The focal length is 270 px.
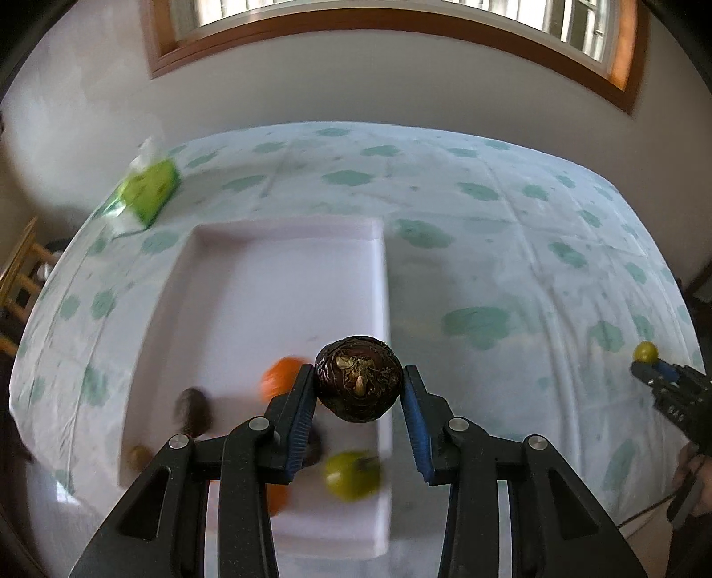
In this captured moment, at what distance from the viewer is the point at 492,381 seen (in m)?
0.20

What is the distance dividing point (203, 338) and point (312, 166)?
0.30 meters

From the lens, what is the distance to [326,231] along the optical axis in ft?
0.91

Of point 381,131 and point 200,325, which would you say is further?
point 381,131

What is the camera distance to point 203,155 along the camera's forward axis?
44.2cm

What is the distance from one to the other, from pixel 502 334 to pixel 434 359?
0.07 m

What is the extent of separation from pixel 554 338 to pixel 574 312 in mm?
54

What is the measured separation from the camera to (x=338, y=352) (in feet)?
0.37

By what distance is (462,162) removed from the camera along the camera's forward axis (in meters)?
0.40

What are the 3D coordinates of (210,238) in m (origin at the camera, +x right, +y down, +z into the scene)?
(-0.169, -0.072, 0.279)

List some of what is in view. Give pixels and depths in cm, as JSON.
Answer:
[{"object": "green fruit", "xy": [352, 476], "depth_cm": 13.6}, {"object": "dark wrinkled fruit", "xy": [358, 379], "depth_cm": 10.5}, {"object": "green tissue pack", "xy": [149, 194], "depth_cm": 30.9}, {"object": "white tray", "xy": [285, 276], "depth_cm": 25.8}]

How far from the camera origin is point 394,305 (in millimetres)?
242

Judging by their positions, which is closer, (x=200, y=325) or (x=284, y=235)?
(x=200, y=325)

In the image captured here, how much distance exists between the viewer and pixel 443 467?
60mm

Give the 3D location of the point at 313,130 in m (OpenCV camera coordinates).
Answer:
(-0.086, -0.339, 0.465)

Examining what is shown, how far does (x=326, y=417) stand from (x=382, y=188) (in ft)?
0.94

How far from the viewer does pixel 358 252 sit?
0.28 meters

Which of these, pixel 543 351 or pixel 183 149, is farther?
pixel 183 149
